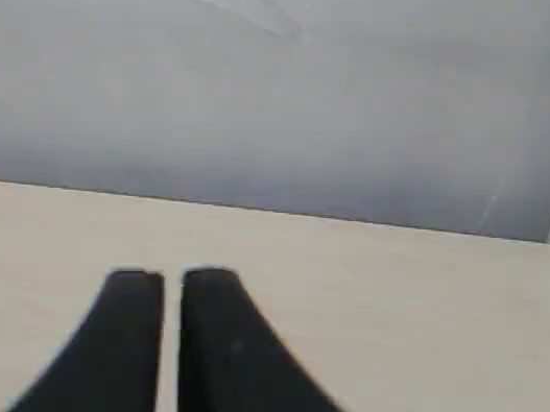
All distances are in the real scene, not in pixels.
* **distance from point (x=48, y=330) to point (x=484, y=82):** 38.0 centimetres
* **camera depth of point (x=229, y=56):** 70.0 centimetres
* **spatial distance point (x=129, y=393) to point (x=523, y=310):** 57.8 centimetres
* **point (x=143, y=146) observed depth:** 72.6 centimetres
* **distant one of point (x=484, y=82), point (x=129, y=393):** point (x=484, y=82)
* **d(point (x=229, y=56), point (x=193, y=14)):** 4.3 centimetres
* **depth to point (x=193, y=14):** 68.4 centimetres
